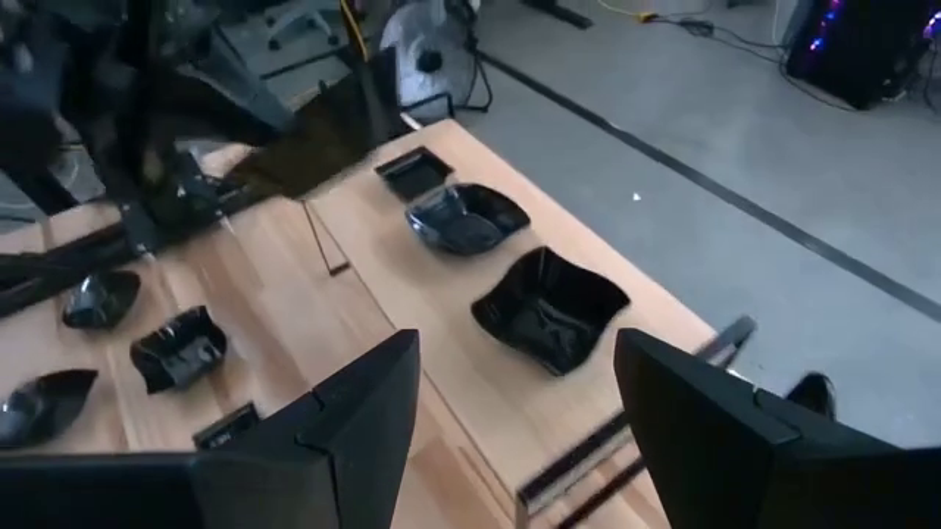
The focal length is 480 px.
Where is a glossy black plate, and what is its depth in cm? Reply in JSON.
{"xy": [547, 310], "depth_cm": 36.4}
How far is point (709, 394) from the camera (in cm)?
7.1
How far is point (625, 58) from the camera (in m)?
2.700
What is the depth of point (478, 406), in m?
0.331
